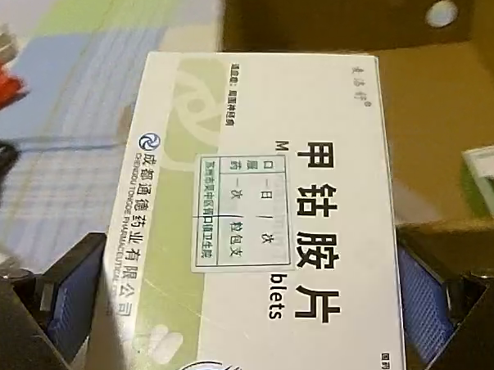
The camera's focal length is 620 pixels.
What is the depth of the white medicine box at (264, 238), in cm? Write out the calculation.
Actual size ≈ 6.2 cm
Opposite edges: (109, 234), (395, 243)
Apparent size = √((395 − 109)² + (243 − 234)²) = 286 px
Depth = focal length × actual size / apparent size = 620 × 6.2 / 286 = 13.4 cm
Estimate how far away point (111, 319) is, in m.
0.118
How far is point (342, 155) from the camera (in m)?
0.143
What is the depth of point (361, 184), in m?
0.138
